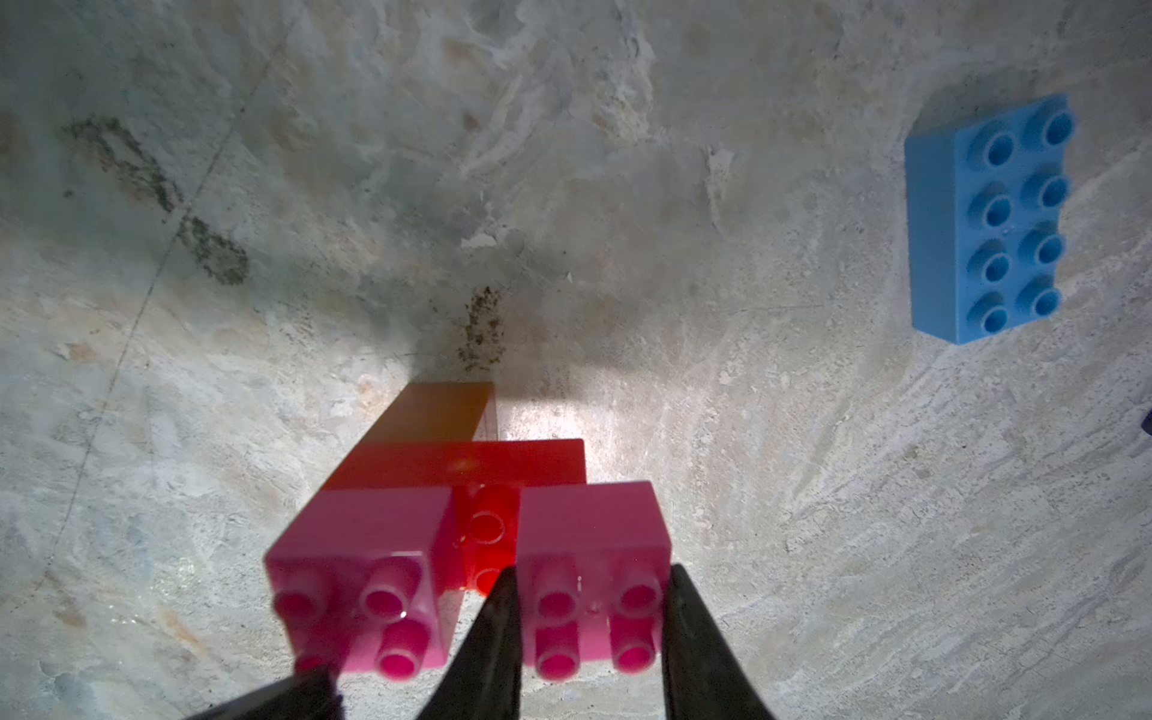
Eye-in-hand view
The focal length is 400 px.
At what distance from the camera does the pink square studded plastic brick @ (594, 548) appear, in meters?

0.079 m

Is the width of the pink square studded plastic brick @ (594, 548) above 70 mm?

no

